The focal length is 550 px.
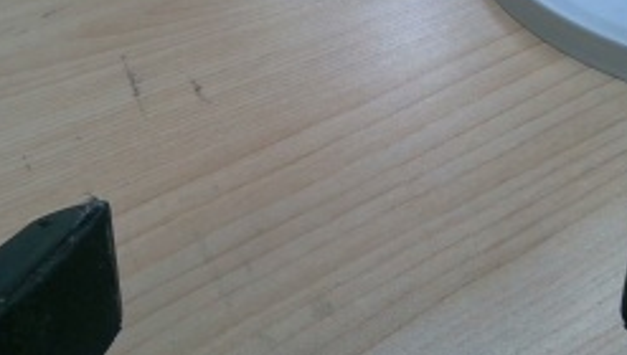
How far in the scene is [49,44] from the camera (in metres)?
0.235

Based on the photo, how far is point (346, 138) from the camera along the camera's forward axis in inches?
7.05

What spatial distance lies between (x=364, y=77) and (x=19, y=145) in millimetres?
125

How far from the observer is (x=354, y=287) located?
0.142 m

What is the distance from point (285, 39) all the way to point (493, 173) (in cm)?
10.1

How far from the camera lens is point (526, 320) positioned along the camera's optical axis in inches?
5.18

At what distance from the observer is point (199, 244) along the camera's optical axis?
0.515 ft

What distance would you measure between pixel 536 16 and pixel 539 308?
0.116 m

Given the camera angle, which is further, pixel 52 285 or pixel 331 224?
pixel 331 224

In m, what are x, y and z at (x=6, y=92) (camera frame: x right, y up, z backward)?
(-0.121, 0.033, -0.215)

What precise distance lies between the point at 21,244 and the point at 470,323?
10.0cm

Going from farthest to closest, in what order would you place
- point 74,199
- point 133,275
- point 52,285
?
point 74,199 > point 133,275 > point 52,285

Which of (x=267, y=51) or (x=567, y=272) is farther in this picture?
(x=267, y=51)

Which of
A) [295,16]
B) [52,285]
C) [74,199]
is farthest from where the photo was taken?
[295,16]

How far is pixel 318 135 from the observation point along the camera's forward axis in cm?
18.1

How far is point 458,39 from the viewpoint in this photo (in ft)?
0.681

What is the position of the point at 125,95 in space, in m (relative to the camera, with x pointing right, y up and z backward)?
(-0.070, 0.031, -0.206)

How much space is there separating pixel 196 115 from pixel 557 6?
13.3 cm

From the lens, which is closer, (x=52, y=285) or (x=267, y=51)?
(x=52, y=285)

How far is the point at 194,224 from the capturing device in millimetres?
162

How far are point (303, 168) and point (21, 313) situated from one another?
0.111 metres

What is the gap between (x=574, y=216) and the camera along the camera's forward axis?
150 mm

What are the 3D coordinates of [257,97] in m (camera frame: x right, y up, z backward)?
(-0.020, 0.028, -0.197)
